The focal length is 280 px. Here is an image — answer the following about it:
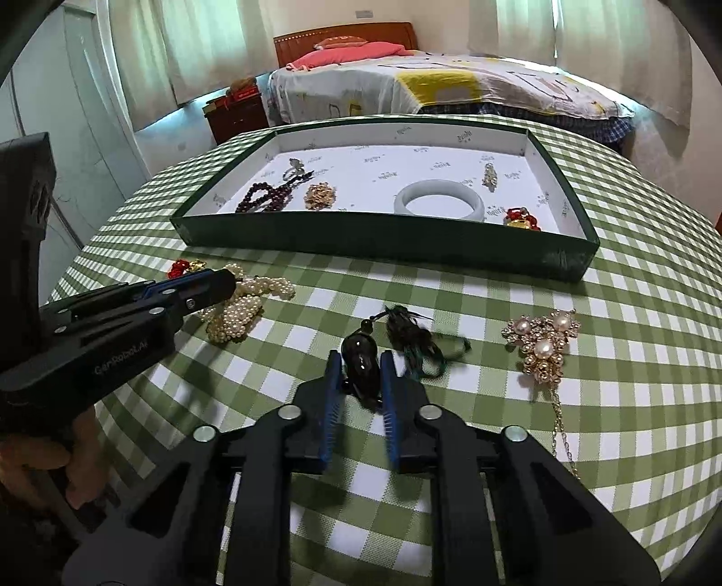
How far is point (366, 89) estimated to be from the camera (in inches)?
22.15

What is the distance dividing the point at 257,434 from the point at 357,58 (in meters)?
2.241

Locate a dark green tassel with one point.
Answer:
(420, 343)

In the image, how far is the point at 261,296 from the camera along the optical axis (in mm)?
172

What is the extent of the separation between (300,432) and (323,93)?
41.78 inches

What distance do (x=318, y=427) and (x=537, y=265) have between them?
0.483 ft

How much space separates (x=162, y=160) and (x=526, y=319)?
2819mm

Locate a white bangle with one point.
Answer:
(440,199)

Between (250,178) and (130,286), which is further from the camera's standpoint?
(250,178)

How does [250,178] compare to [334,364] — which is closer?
[334,364]

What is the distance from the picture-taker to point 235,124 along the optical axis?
5.538 ft

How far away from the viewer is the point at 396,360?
131mm

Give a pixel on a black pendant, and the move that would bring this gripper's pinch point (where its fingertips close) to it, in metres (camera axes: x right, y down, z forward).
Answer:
(361, 359), offset (-0.001, -0.007, -0.012)

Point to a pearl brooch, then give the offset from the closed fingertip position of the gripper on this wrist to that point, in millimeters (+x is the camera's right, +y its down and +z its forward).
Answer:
[544, 343], offset (83, -13, -23)

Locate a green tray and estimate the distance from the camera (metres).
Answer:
(384, 237), 0.162 metres

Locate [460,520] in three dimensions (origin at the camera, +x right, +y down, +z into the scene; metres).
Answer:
(0.019, 0.045, 0.038)

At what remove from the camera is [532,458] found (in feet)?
0.164

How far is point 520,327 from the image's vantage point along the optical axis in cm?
12.5

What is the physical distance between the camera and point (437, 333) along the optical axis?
0.138 metres

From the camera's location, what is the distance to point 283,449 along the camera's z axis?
0.061 m

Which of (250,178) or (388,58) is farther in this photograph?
(388,58)

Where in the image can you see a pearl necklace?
(239, 307)

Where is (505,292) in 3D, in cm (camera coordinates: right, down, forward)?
(8.4, 0.1, 14.7)
